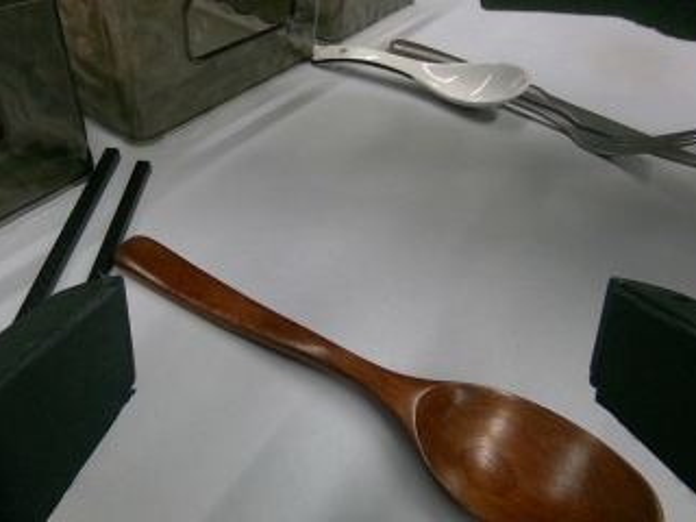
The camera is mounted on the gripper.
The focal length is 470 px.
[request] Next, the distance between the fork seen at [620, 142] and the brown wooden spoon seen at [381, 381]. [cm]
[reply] 23
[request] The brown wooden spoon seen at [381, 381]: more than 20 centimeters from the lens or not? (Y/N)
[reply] N.
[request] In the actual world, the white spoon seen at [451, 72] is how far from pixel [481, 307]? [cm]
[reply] 17
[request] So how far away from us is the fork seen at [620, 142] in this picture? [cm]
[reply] 28
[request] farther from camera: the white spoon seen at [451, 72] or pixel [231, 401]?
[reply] white spoon seen at [451, 72]
